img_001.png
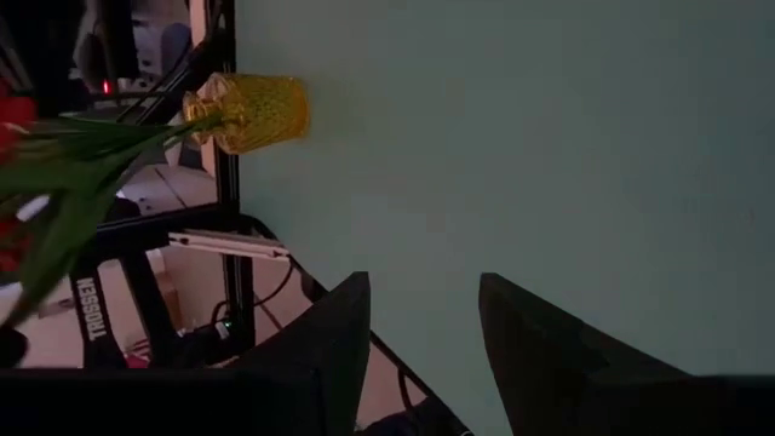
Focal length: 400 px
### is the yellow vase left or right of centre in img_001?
left

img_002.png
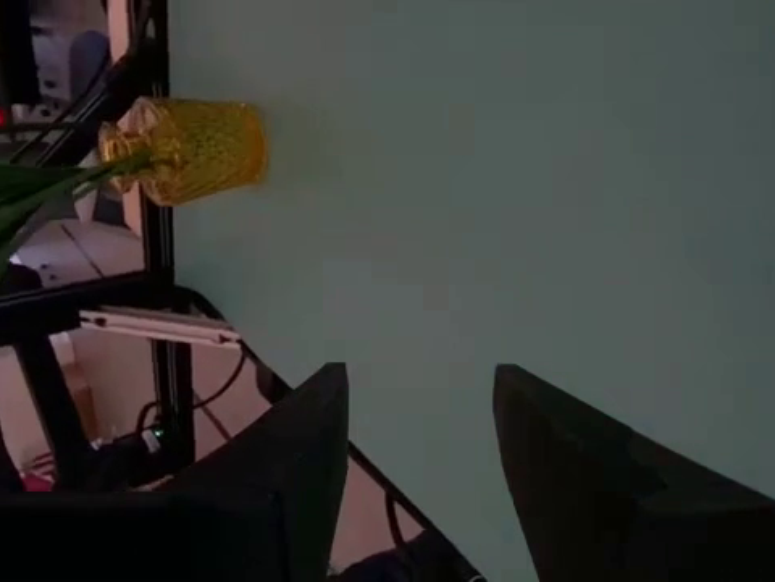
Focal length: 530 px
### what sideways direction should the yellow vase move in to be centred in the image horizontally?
right

